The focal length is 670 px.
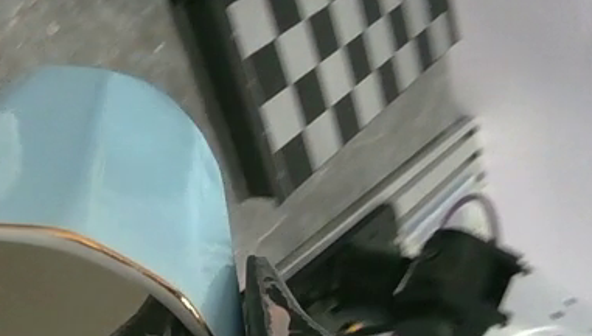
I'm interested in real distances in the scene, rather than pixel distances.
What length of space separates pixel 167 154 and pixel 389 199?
0.554 meters

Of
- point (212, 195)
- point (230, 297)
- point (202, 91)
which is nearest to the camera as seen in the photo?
point (230, 297)

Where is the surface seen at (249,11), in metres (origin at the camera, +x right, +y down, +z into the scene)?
(-0.032, -0.103, 0.448)

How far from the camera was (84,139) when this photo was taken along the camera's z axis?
0.119 m

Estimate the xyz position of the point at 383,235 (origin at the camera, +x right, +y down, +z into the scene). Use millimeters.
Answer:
(82, 65, 657)

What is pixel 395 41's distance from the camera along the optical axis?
0.595 metres

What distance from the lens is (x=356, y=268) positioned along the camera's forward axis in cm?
57.8

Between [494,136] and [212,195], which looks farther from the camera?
[494,136]

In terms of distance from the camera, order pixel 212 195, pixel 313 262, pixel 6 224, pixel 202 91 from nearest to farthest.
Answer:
1. pixel 6 224
2. pixel 212 195
3. pixel 202 91
4. pixel 313 262

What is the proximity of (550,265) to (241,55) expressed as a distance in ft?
1.843

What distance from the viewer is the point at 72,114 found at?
0.418 feet

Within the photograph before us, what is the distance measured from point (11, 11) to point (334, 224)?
34.2cm

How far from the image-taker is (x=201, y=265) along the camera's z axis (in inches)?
4.32

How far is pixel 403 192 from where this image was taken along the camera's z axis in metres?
0.694

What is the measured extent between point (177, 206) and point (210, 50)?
1.109 feet

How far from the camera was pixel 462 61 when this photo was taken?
2.595 ft

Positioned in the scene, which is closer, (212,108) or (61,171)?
(61,171)

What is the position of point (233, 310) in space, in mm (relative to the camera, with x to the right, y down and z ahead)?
(-11, 24, 113)

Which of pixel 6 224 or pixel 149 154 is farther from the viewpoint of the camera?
pixel 149 154

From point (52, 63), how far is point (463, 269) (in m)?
0.328

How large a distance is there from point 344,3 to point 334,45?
35 mm

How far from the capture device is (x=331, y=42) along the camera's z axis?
0.522m

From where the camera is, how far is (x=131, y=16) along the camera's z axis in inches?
16.39
